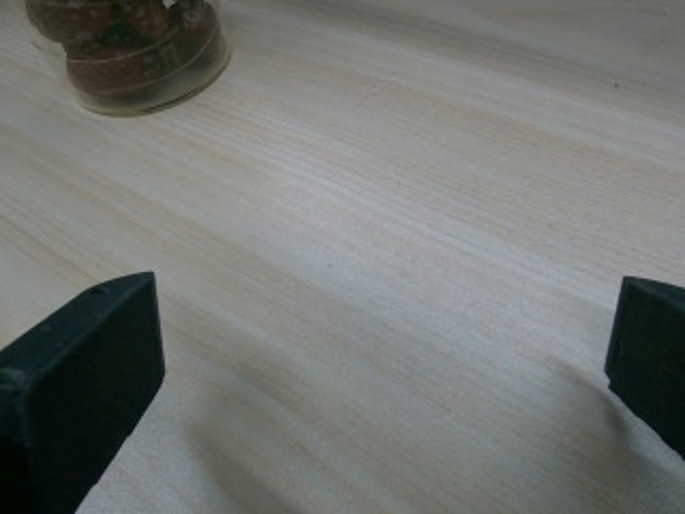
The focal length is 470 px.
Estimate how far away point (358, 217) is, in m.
0.131
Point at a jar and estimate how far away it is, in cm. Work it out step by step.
Pixel: (135, 50)
Edges: (48, 57), (227, 57)
Apparent size = 227 - 48 = 179 px
Physical size ~ 5.9 cm
Distance = focal length * physical size / apparent size = 470 * 5.9 / 179 = 15.5 cm
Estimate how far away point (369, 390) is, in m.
0.104
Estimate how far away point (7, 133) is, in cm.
16.9
